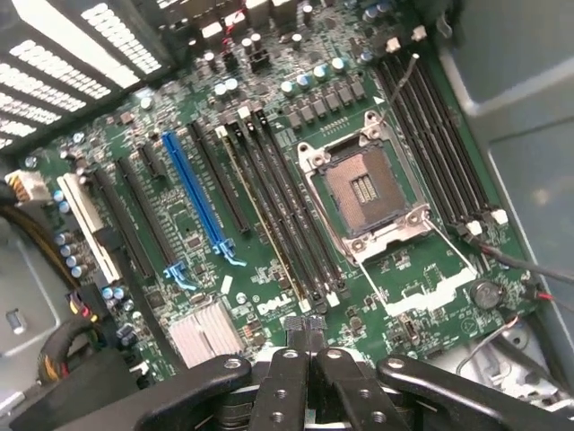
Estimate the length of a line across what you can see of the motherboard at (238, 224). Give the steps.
Physical size ~ 31.1 cm
Edges: (95, 285), (467, 129)
Apparent size = sqrt((467 - 95)**2 + (285 - 129)**2) = 403 px
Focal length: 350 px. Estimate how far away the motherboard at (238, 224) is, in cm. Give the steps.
Distance = focal length * physical size / apparent size = 350 * 31.1 / 403 = 27.0 cm
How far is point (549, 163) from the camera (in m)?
0.210
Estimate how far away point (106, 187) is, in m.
0.263
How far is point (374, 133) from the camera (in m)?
0.262
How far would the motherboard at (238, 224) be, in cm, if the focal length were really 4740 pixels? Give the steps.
Distance = focal length * physical size / apparent size = 4740 * 31.1 / 403 = 365.8 cm
